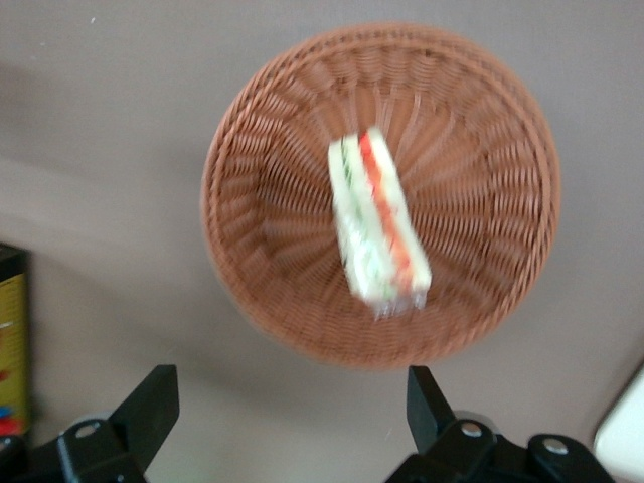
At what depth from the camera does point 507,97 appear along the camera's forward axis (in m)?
0.289

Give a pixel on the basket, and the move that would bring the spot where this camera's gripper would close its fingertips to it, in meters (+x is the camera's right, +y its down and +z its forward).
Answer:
(257, 253), offset (-0.054, -0.046, 0.216)

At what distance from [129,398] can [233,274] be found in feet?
0.778

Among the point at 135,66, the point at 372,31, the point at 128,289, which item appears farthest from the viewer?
the point at 128,289

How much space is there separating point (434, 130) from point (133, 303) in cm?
36.8

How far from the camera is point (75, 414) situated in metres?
0.504

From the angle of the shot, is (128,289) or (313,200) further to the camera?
(128,289)

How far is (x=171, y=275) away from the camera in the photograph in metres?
0.424

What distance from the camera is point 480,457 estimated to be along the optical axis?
9.3cm

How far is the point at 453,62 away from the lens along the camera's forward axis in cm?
29.4

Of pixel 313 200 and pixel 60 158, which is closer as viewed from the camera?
pixel 313 200

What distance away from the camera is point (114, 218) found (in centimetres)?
41.0

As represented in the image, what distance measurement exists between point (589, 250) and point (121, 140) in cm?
46.4

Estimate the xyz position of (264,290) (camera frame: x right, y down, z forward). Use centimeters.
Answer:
(-5.8, 4.2, 37.4)

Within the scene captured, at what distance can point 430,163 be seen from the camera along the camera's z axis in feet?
1.145

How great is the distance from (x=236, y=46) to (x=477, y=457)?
358mm

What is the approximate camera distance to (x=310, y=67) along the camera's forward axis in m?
0.305

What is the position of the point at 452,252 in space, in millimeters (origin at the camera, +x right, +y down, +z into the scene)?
(121, 5, 371)

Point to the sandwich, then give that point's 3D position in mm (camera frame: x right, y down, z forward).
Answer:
(377, 226), at (37, -14, 276)
